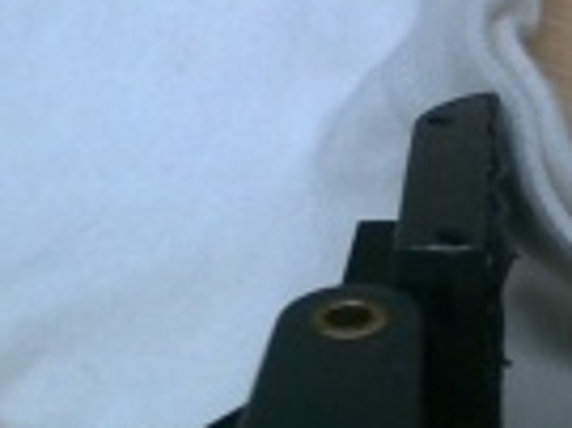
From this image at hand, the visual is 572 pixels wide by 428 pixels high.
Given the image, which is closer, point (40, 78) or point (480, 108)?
point (480, 108)

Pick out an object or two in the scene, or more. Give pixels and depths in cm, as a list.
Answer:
- sock (23, 133): 12.1 cm

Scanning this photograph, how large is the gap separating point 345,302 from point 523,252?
0.031m

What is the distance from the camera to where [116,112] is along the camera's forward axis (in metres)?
0.120

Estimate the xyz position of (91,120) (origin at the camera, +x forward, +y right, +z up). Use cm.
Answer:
(12.0, -2.3, 1.2)

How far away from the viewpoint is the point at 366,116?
11.1cm

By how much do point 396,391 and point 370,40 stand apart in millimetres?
67

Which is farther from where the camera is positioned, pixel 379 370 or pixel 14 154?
pixel 14 154

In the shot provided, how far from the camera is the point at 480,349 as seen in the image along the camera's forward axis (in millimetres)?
71

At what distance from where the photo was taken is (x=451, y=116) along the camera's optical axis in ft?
0.300

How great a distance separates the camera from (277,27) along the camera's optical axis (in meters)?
0.124

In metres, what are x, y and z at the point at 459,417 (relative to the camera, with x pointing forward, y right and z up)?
(0.072, 0.014, -0.016)

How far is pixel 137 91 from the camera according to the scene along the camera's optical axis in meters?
0.122

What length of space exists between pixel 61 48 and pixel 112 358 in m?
0.047

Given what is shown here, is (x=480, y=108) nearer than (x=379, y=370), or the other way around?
(x=379, y=370)

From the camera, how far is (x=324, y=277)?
0.101 meters

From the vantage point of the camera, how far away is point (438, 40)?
11.3 cm

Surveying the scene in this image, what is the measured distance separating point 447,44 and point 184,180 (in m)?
0.035
